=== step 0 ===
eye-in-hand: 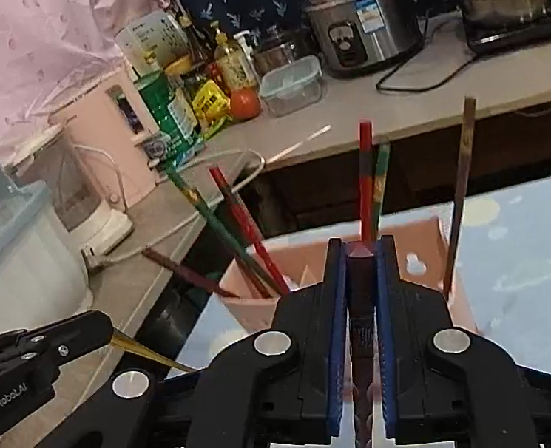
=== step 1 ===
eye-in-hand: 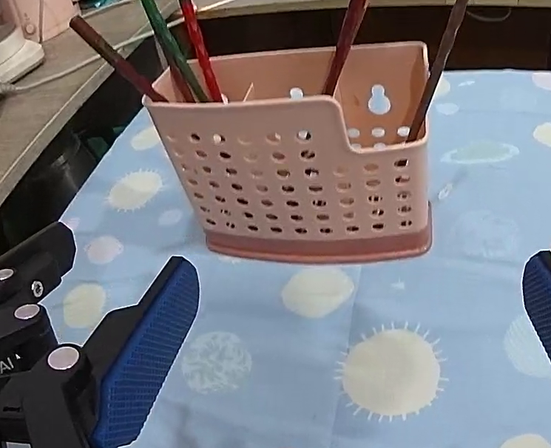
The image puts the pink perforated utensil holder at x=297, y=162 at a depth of 29.1 cm.
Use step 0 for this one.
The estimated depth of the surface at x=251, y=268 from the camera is 41.4 cm.
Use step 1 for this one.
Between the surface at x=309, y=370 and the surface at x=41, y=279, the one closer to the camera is the surface at x=41, y=279.
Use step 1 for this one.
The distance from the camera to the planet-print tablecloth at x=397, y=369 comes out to 28.3 cm.
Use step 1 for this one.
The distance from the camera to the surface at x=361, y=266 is 34.4 cm.
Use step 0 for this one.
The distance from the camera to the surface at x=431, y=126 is 70.4 cm.
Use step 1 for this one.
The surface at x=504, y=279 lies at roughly 30.1 cm from the camera.
